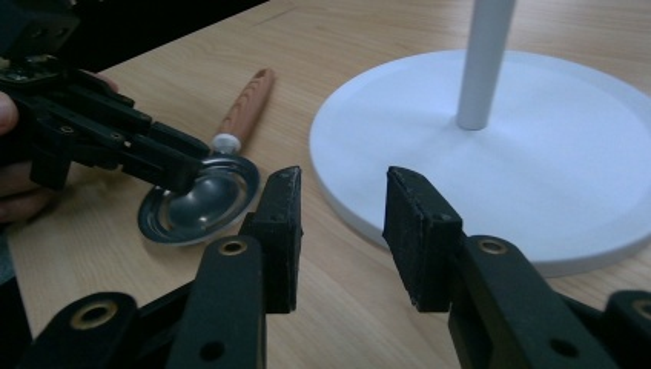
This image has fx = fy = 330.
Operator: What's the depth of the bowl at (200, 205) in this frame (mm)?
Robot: Somewhere near 195 millimetres.
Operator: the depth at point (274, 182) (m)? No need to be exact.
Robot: It's 0.10 metres away.
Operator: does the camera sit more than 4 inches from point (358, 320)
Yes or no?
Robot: yes
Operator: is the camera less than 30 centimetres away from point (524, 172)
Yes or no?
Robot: yes
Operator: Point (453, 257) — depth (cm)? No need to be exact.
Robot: Close to 8 centimetres.
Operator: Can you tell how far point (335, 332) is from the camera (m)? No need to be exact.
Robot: About 0.14 metres.
